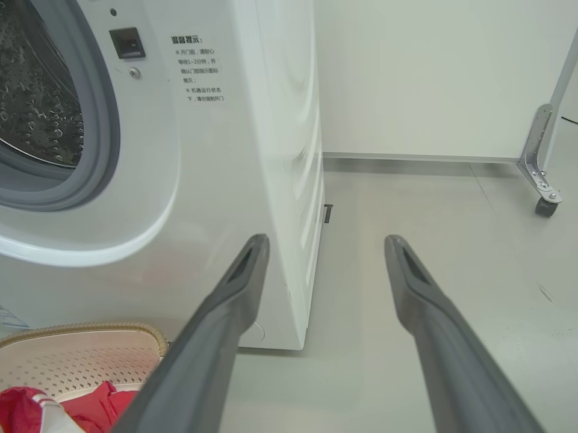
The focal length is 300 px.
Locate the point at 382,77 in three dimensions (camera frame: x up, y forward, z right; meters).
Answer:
(0.335, 0.698, 0.225)

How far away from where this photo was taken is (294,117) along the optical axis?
0.36 m

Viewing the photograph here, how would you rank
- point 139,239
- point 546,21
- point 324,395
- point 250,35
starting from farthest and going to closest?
point 546,21 → point 324,395 → point 139,239 → point 250,35

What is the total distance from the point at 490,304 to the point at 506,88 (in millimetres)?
503

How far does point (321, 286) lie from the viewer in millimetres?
590

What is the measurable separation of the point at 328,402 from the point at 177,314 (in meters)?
0.25

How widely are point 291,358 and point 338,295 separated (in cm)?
14.8

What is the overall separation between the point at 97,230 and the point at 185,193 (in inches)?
6.29

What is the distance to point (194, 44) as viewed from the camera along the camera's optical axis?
0.20m

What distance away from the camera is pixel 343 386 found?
0.44 m

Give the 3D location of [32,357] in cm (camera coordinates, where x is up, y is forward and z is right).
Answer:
(-19.4, 42.3, -35.1)

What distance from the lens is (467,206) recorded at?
73.6cm

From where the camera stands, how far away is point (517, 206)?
714 millimetres

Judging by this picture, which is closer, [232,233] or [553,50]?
[232,233]

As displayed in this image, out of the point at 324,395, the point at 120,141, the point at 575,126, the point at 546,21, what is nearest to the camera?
the point at 120,141

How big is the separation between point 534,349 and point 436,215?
14.07 inches

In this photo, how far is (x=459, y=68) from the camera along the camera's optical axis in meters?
0.65

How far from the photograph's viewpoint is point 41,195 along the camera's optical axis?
0.34m

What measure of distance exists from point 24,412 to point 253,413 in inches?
10.24

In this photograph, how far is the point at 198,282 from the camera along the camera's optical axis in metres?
0.37

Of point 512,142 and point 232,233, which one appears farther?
point 512,142

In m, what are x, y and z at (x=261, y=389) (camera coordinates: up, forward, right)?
(-0.259, 0.450, -0.041)

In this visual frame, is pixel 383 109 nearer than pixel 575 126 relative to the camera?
Yes
